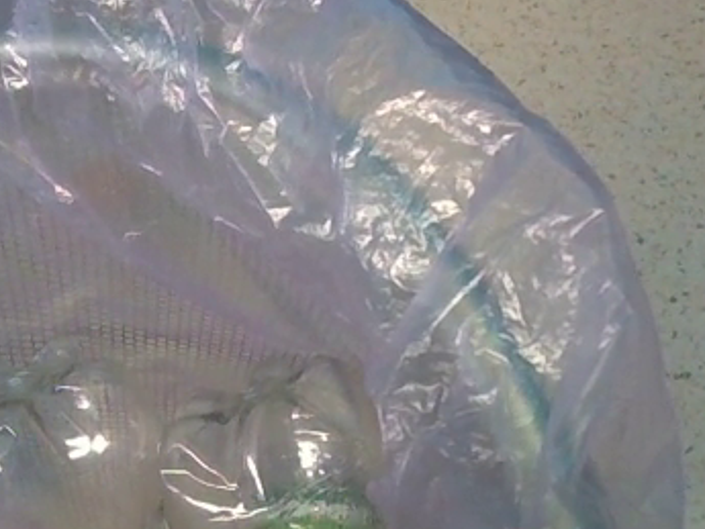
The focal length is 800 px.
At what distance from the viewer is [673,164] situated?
407 mm

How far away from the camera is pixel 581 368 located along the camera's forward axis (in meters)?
0.086

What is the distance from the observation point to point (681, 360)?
1.167ft

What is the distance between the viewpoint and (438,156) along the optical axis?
0.319 feet

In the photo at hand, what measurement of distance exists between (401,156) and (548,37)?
0.415 m

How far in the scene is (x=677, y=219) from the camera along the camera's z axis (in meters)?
0.391

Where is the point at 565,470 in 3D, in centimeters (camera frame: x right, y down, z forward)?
(2.2, 2.1, 8.1)

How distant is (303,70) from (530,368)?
5.1cm

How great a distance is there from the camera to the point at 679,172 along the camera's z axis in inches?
15.87

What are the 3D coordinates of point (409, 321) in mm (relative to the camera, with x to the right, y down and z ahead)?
(7, 7, 95)

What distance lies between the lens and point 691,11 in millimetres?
451

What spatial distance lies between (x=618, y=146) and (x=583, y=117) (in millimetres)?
29

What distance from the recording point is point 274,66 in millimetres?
111

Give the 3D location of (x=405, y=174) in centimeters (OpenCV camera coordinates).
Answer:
(0.6, -1.1, 9.8)

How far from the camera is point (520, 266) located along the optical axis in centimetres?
9.0

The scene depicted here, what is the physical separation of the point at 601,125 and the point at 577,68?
4.5cm
